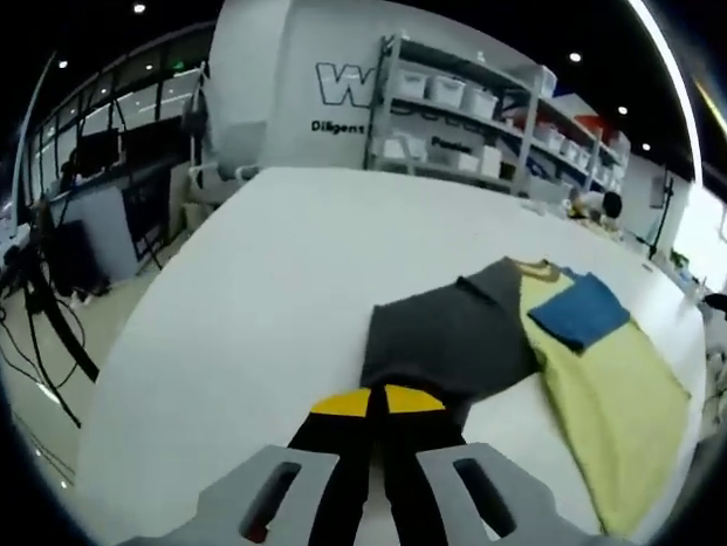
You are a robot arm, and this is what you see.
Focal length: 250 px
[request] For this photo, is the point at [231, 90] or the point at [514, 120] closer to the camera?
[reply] point at [231, 90]
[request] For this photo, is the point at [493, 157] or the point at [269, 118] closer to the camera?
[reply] point at [269, 118]
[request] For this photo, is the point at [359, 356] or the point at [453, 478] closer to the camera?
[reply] point at [453, 478]
